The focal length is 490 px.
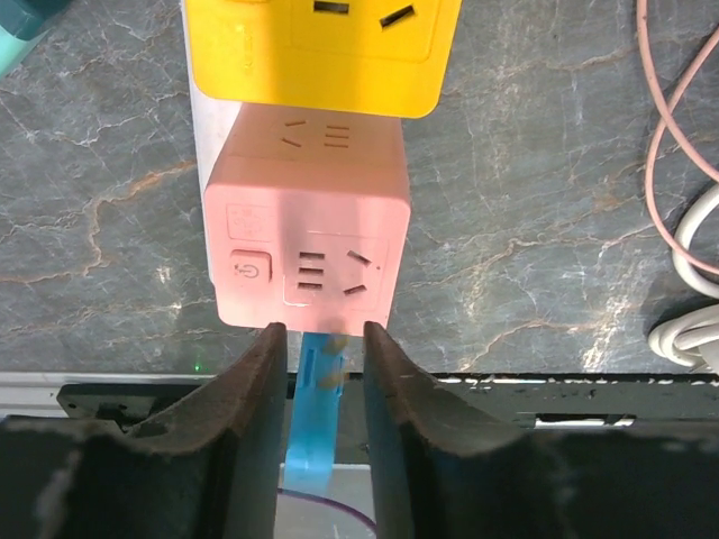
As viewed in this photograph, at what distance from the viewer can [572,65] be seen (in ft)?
0.649

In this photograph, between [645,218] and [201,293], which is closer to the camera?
[645,218]

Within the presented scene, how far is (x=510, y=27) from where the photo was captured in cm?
18.8

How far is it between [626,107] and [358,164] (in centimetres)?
13.3

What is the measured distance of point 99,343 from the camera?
0.317 m

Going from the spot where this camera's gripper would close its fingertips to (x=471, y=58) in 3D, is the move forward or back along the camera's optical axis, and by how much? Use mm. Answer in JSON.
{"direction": "forward", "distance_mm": 47}

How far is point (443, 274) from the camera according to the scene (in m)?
0.272

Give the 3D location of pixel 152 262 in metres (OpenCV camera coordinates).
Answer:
(-0.118, -0.004, 0.268)

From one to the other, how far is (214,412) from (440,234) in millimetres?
190

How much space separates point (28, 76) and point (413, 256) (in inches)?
7.79

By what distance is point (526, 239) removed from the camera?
0.255 meters

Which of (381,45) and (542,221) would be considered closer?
(381,45)

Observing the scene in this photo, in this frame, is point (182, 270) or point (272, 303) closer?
point (272, 303)

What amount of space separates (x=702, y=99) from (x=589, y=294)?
0.113m

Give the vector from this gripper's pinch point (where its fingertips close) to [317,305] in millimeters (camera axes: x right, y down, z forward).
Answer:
(-3, -7, 12)

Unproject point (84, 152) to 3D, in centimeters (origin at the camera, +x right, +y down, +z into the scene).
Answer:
(-13.1, -5.6, 22.2)

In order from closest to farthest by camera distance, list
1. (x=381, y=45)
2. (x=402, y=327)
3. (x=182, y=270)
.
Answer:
(x=381, y=45) → (x=182, y=270) → (x=402, y=327)

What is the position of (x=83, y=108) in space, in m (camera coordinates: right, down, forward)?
(-0.123, -0.072, 0.208)

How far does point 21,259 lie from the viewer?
268 millimetres

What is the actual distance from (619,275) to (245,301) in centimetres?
21.1

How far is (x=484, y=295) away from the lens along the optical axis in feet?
0.929

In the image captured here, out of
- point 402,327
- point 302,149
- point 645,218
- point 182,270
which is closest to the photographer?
point 302,149

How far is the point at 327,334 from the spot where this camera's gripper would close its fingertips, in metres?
0.019

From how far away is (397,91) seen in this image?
0.114 m

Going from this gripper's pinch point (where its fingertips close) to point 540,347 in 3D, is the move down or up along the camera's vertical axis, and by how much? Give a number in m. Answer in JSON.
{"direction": "down", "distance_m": 0.030}

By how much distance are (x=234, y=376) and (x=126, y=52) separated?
161mm

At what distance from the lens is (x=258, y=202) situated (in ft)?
0.448
